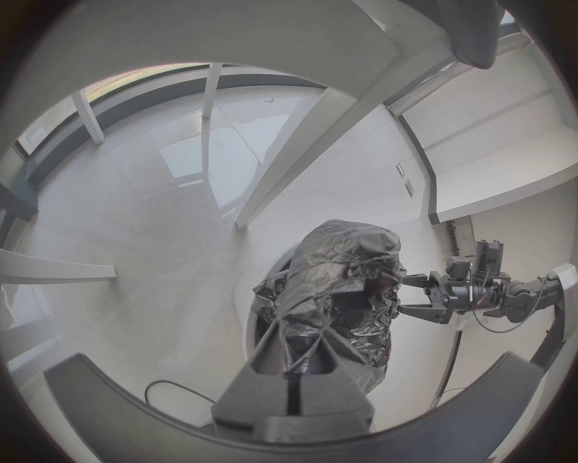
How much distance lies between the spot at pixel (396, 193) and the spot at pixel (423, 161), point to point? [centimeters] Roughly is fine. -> 179 cm
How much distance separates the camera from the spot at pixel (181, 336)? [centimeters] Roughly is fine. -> 26 cm
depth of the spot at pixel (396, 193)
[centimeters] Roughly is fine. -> 89 cm
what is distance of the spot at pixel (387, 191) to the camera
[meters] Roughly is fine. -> 0.82 m
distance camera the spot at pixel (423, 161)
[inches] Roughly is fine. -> 70 in
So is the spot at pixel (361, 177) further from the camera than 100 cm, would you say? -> no
